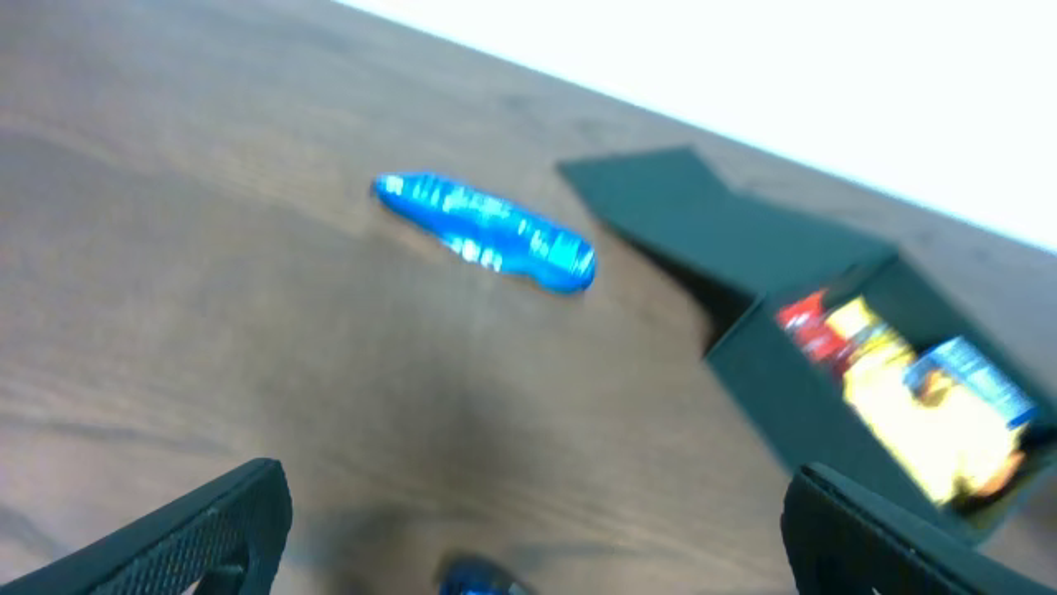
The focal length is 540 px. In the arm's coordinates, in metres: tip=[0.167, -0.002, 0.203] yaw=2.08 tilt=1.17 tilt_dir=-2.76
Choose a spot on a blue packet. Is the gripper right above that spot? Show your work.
Blue packet: pixel (504, 238)
Going straight down, the gripper lands: below the picture
Error right in the picture ≈ 0.033 m
Error up in the picture ≈ 0.259 m
Picture right, in the arm's axes = (cos(yaw), sin(yaw)) = (cos(2.08), sin(2.08)) = (-0.487, 0.873)
Picture up, in the arm's axes = (-sin(yaw), cos(yaw)) = (-0.873, -0.487)
Move = error right · picture right + error up · picture up = 0.033 · (-0.487, 0.873) + 0.259 · (-0.873, -0.487) = (-0.242, -0.097) m
Goal = tip + move = (0.167, -0.002) + (-0.242, -0.097) = (-0.075, -0.099) m
Length of the move = √((-0.242)² + (-0.097)²) = 0.261 m
Lined up (within 0.02 m)? 0.261 ≥ 0.02, so no
